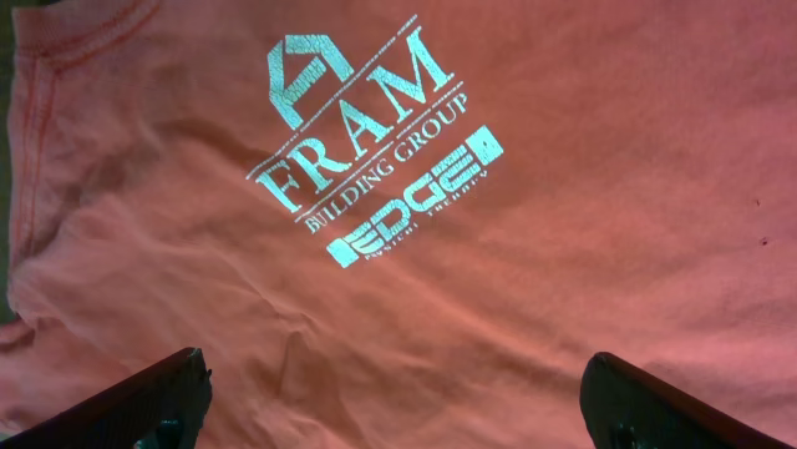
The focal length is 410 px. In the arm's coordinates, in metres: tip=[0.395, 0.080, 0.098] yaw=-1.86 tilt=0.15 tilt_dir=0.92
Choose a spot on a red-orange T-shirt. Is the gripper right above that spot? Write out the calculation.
Red-orange T-shirt: at (405, 198)
Going straight down, the gripper lands at: (428, 216)
Gap right in the picture ≈ -0.011 m
Gap up in the picture ≈ 0.008 m
Picture right, in the arm's axes = (cos(yaw), sin(yaw)) = (cos(-1.86), sin(-1.86)) = (-0.285, -0.958)
Picture up, in the arm's axes = (-sin(yaw), cos(yaw)) = (0.958, -0.285)
Move = gap right × picture right + gap up × picture up = -0.011 × (-0.285, -0.958) + 0.008 × (0.958, -0.285) = (0.011, 0.008) m
Goal = tip + move = (0.395, 0.080) + (0.011, 0.008) = (0.406, 0.088) m
Length of the move = √(0.011² + 0.008²) = 0.014 m
Lined up (within 0.02 m)? 0.014 < 0.02, so yes
